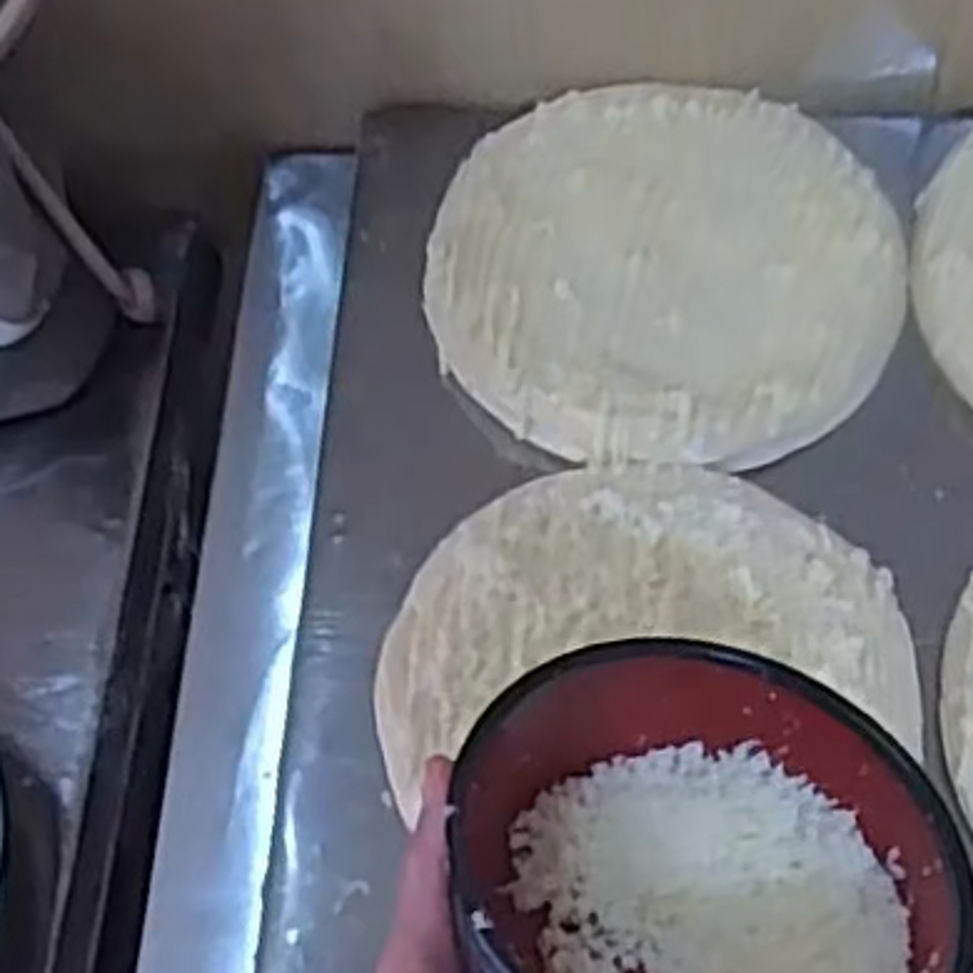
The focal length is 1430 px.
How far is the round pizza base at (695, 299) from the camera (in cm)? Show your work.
Endpoints: (423, 275), (906, 275)
Physical span ≈ 20.8 cm
Span in the image = 906 - 423 = 483 px
Depth = focal length * physical span / span in the image = 1430 * 20.8 / 483 = 61.6 cm
